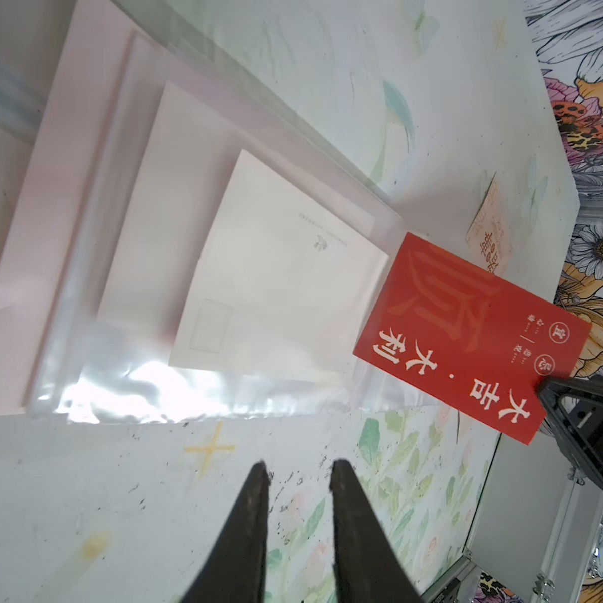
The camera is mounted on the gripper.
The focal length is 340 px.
<question>Could the gripper sweep through the whole right half of the photo and hit the red card seen at (461, 333)?</question>
<answer>Yes</answer>
<question>If the red card seen at (461, 333) and the cream card seen at (290, 271) are sorted by x with reverse=False, which ends up last, the cream card seen at (290, 271) or the red card seen at (461, 333)?</question>
<answer>The red card</answer>
